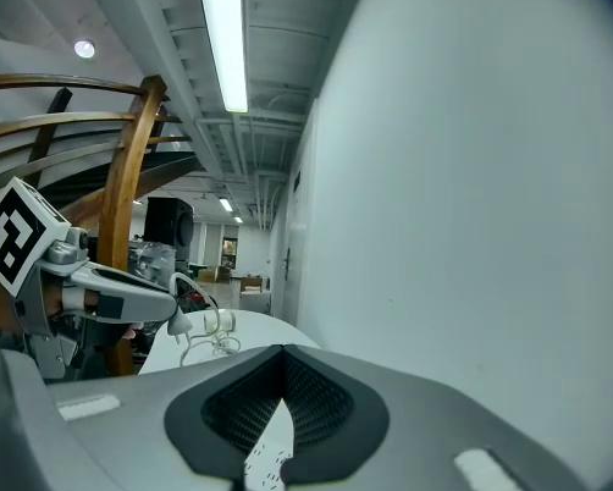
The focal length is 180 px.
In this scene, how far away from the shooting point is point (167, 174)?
4.881 feet

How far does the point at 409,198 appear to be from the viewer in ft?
1.040

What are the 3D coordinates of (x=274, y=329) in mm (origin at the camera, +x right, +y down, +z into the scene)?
(-130, 348, 716)

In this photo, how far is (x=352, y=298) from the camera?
49.1cm

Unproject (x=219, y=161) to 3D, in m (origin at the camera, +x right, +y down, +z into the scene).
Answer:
(-1.233, -1.231, 2.392)

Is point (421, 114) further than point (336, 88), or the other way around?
point (336, 88)

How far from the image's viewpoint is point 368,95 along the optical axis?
1.481 feet

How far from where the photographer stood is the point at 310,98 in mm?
1308

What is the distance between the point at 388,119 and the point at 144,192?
1.709m

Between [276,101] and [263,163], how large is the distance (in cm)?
102.7

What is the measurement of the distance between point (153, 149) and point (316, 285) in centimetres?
358.6

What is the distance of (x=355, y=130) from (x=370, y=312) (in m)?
0.532

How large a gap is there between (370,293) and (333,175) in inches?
19.45

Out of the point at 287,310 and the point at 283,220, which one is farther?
the point at 283,220

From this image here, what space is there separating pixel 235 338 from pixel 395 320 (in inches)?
20.37

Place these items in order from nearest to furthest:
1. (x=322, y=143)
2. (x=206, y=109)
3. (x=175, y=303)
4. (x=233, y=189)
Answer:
(x=175, y=303) → (x=322, y=143) → (x=206, y=109) → (x=233, y=189)

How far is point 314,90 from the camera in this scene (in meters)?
1.178

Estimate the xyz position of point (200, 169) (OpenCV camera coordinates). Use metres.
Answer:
(-1.639, -1.238, 2.556)

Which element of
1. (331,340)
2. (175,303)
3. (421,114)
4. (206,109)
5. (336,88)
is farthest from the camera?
(206,109)

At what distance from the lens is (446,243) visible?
23.7 centimetres

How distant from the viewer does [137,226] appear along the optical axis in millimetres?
3947

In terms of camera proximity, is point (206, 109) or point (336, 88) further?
point (206, 109)

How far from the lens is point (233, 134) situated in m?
1.717
